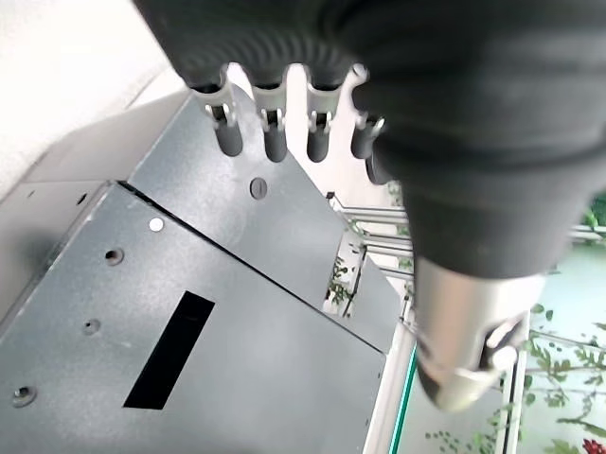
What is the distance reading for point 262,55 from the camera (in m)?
0.074

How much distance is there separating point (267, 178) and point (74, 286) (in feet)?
0.658

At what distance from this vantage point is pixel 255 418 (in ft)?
1.047

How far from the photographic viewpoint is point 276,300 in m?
0.337

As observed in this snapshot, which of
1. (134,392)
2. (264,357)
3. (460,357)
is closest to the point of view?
(460,357)

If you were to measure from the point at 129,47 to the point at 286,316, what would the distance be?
0.551 metres

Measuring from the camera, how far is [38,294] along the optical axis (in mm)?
174

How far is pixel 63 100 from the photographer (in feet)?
1.487

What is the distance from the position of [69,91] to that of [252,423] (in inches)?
21.63

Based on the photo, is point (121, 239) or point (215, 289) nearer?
point (121, 239)

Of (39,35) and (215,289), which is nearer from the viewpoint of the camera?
(215,289)

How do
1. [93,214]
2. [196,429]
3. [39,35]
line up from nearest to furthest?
[93,214] → [196,429] → [39,35]

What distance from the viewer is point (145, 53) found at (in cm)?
54.8

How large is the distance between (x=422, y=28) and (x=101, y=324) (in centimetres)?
23.7

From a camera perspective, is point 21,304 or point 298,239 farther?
point 298,239

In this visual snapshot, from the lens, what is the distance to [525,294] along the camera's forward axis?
62 millimetres

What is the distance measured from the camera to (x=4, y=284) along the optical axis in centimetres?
19.2

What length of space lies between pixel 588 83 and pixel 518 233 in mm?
24

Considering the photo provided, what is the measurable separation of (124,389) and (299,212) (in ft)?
0.807

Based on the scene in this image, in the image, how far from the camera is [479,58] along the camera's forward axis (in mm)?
42

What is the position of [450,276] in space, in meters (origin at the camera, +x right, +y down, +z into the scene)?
(0.030, 0.007, 0.064)

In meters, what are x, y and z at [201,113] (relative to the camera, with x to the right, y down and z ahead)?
(-0.096, -0.115, 0.262)

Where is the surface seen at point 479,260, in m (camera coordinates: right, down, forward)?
(0.034, 0.003, 0.059)
